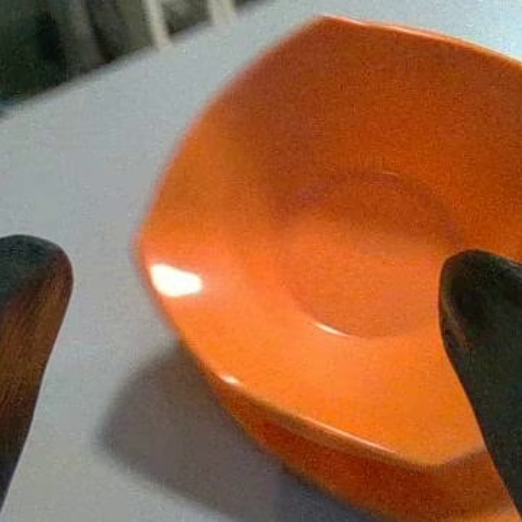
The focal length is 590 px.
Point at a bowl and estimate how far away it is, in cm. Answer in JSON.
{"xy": [241, 248], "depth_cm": 27.4}
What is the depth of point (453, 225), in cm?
26.4
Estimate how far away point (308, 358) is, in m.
0.249
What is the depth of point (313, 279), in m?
0.272
